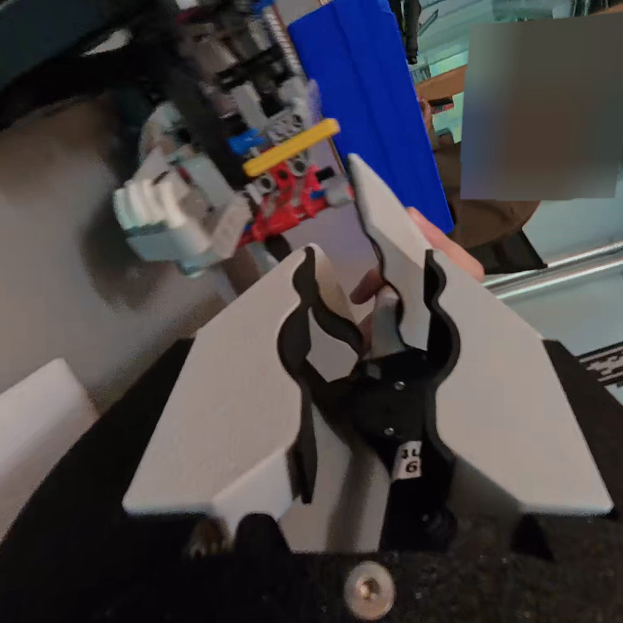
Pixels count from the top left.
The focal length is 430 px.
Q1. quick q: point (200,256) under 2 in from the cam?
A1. no

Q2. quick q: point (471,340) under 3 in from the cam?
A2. no

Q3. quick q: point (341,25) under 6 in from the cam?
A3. no

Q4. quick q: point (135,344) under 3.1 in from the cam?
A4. no

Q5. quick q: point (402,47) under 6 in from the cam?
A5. no

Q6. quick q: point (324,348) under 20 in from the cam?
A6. yes

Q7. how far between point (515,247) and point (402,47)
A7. approx. 36.9 in

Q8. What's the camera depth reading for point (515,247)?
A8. approx. 46.2 in

